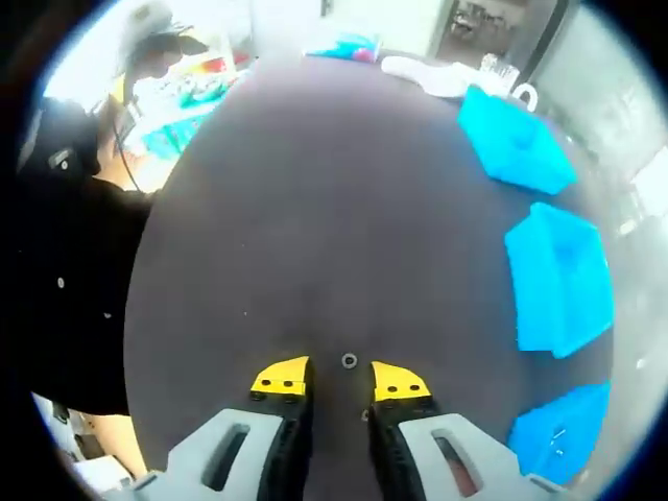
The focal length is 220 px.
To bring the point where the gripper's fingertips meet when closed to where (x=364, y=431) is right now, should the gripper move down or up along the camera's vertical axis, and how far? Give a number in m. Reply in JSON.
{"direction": "down", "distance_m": 0.059}

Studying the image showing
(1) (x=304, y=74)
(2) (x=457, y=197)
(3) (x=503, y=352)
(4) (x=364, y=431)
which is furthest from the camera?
(1) (x=304, y=74)

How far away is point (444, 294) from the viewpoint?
14.7 centimetres

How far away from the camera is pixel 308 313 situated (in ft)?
0.451

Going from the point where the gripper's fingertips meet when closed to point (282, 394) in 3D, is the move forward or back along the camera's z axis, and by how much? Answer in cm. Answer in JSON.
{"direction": "back", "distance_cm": 5.5}

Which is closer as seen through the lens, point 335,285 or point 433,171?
point 335,285

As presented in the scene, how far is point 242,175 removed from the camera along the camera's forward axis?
0.171 m

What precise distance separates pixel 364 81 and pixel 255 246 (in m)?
0.275

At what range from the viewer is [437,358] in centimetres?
13.2

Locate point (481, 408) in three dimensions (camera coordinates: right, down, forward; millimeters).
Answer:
(106, 118, 118)

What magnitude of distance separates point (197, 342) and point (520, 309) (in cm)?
25.4

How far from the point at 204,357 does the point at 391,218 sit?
173mm

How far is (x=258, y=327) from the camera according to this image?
13.2 centimetres

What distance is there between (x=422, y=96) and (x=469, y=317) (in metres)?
0.291

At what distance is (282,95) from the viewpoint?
219mm

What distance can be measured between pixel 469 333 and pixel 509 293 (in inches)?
2.26

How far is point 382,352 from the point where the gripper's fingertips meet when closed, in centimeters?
1.4

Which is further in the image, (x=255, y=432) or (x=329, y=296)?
(x=329, y=296)

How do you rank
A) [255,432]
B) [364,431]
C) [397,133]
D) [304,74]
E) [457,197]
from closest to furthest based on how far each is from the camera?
[255,432] < [364,431] < [457,197] < [397,133] < [304,74]

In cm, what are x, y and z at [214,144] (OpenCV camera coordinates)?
(-14.1, -12.2, 18.5)

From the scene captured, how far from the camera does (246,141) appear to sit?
187mm

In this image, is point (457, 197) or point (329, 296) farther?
point (457, 197)

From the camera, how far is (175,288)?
134 mm

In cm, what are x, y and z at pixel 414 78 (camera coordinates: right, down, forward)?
(10.8, -27.9, 24.9)

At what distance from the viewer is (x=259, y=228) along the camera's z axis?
155mm

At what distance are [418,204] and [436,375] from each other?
132 mm

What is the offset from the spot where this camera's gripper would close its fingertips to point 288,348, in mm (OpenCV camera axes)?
(-47, 2, 1)
